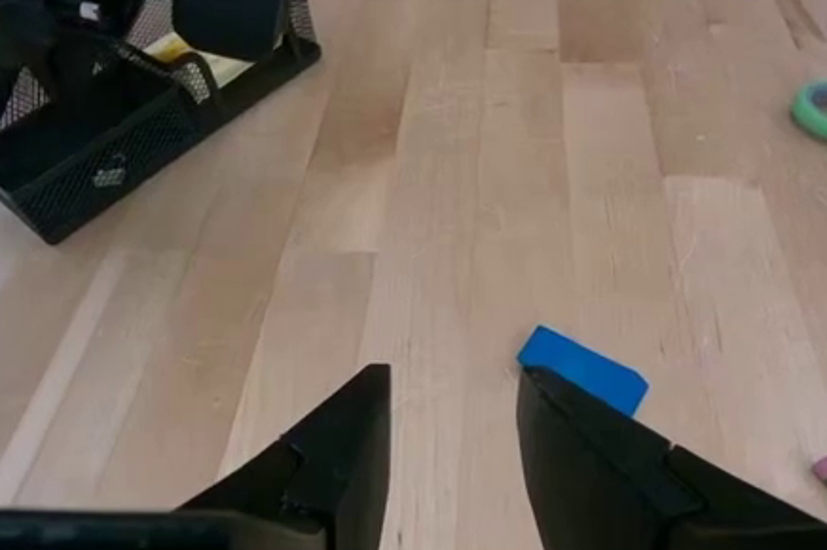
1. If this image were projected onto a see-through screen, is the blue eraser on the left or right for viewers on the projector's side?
right
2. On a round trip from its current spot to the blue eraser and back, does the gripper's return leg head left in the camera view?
yes
